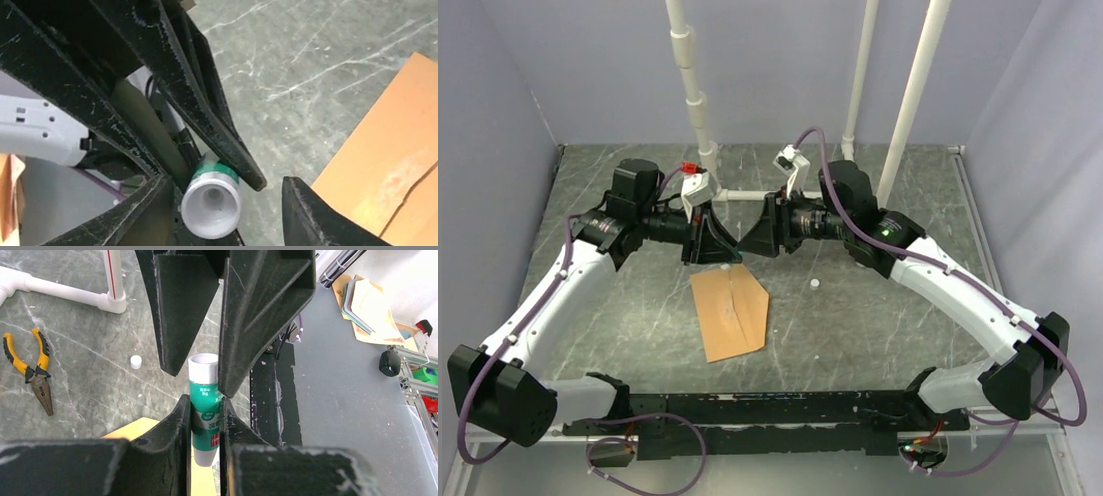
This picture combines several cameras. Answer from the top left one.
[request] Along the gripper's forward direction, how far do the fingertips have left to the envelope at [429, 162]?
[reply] around 14.7 centimeters
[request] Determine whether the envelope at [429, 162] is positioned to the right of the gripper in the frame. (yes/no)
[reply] yes
